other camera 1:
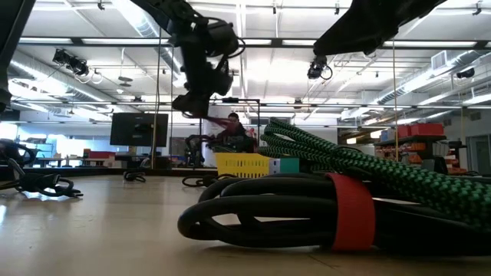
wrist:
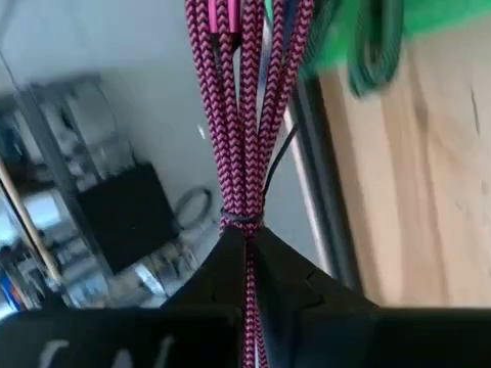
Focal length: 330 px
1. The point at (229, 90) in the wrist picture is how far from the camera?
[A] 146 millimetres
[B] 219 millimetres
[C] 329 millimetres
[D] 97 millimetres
[D] 97 millimetres
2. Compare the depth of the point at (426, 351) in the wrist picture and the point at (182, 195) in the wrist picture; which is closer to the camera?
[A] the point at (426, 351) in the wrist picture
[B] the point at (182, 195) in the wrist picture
[A] the point at (426, 351) in the wrist picture
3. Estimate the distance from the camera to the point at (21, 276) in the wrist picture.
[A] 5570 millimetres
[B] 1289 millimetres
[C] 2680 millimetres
[C] 2680 millimetres
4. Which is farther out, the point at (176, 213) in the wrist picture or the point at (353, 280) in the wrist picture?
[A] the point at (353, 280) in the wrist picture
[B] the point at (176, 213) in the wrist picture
[B] the point at (176, 213) in the wrist picture
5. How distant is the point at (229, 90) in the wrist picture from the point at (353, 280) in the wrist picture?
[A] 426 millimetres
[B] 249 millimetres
[B] 249 millimetres
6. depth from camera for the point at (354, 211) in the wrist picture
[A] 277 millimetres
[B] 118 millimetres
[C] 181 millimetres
[A] 277 millimetres
